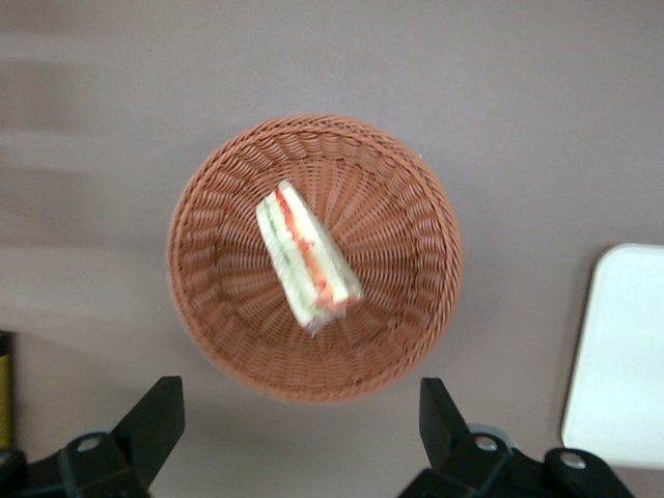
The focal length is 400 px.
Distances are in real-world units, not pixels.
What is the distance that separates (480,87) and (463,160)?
7.6 centimetres

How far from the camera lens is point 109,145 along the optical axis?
1.421 ft

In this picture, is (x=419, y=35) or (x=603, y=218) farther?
(x=603, y=218)

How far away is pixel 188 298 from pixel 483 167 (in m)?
0.341

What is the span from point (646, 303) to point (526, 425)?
7.78 inches

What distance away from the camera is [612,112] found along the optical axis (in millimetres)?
420

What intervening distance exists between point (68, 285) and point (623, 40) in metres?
0.654

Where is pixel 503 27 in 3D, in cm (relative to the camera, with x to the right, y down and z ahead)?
(17.2, -23.1, 40.7)

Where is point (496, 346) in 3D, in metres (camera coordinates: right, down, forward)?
(0.189, 0.107, 0.468)

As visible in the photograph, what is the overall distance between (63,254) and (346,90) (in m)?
0.365

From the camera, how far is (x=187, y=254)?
0.411 meters

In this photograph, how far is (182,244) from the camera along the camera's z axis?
40.2cm

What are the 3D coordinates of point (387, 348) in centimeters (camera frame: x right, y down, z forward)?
(5.7, 10.1, 43.6)

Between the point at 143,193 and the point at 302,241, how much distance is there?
0.207 metres

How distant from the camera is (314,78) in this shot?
41.8cm

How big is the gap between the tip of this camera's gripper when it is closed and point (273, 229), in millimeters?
236

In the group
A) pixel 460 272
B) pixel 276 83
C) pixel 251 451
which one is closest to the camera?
pixel 460 272

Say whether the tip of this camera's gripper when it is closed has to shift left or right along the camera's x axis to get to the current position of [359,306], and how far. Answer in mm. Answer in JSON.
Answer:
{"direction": "right", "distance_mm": 39}

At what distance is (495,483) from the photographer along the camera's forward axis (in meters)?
0.091

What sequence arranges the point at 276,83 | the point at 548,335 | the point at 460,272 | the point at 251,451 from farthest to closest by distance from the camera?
the point at 251,451 → the point at 548,335 → the point at 276,83 → the point at 460,272

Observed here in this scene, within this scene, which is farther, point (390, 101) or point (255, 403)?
point (255, 403)

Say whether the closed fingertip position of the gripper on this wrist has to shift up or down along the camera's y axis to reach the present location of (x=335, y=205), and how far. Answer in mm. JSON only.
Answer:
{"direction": "up", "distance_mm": 103}

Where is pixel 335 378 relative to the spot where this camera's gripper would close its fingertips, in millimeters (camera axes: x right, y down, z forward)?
(13, 82, 274)

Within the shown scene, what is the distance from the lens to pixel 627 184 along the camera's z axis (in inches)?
17.06

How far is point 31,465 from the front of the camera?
10.5cm

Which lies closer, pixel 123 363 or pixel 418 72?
pixel 418 72

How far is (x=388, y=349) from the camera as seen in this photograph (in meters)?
0.435
